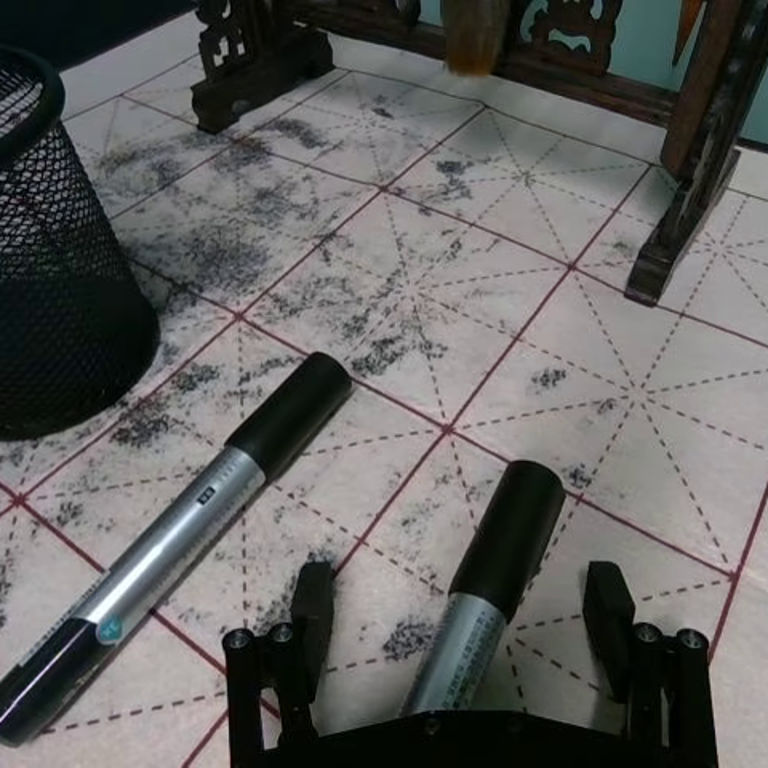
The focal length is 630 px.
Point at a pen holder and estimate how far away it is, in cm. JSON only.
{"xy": [18, 240], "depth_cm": 17.5}
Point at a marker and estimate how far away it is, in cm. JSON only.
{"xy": [506, 519], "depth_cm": 17.9}
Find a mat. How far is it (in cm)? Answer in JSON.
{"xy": [642, 368], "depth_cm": 23.6}
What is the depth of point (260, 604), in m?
0.181
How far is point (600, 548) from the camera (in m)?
0.191
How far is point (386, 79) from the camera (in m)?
0.385
